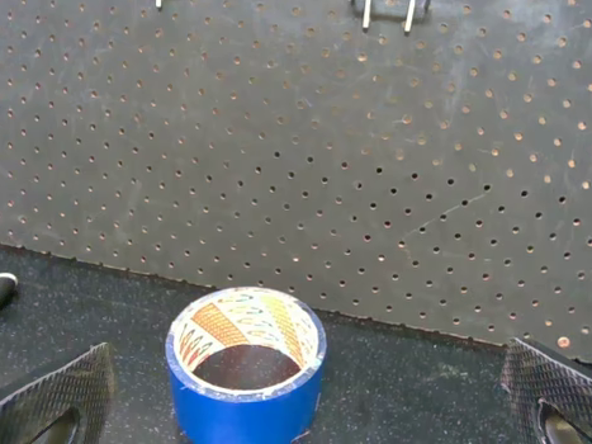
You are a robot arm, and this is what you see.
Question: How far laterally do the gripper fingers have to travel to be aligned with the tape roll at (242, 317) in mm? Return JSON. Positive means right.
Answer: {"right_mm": -48}

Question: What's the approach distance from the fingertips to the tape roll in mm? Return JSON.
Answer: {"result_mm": 140}

